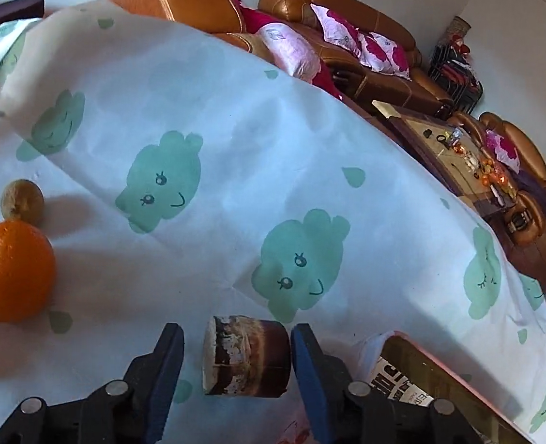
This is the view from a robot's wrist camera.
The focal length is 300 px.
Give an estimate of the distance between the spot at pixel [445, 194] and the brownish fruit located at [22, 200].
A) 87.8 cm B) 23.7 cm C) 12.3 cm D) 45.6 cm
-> B
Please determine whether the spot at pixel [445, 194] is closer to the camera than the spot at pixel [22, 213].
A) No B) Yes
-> A
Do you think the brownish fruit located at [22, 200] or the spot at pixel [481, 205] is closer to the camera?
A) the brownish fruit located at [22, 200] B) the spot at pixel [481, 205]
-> A
